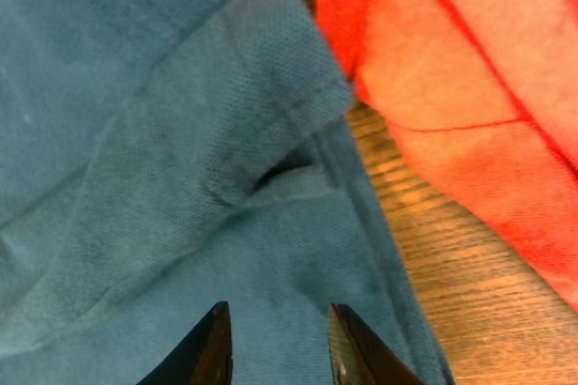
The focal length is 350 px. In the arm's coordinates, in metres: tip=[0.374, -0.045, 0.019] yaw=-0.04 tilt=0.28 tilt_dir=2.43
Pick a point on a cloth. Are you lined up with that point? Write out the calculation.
Cloth: at (491, 78)
Where the gripper would land: (309, 261)
Offset right in the picture ≈ 0.045 m
Offset up in the picture ≈ 0.064 m
Picture right, in the arm's axes = (cos(yaw), sin(yaw)) = (cos(-0.04), sin(-0.04)) = (0.999, -0.040)
Picture up, in the arm's axes = (-sin(yaw), cos(yaw)) = (0.040, 0.999)
Move = offset right · picture right + offset up · picture up = 0.045 · (0.999, -0.040) + 0.064 · (0.040, 0.999) = (0.048, 0.062) m
Target = tip + move = (0.374, -0.045) + (0.048, 0.062) = (0.422, 0.017) m
Distance to move = √(0.048² + 0.062²) = 0.078 m
Lined up (within 0.02 m)? 0.078 ≥ 0.02, so no
